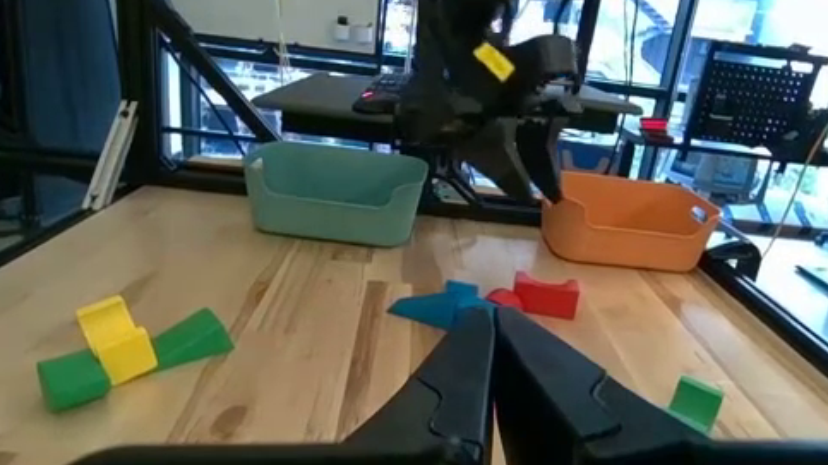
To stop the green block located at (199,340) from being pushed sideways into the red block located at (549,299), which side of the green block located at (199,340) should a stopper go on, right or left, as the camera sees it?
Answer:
Right.
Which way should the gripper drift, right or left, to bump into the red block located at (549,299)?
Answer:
Right.
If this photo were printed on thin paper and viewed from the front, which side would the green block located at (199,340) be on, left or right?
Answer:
Left.
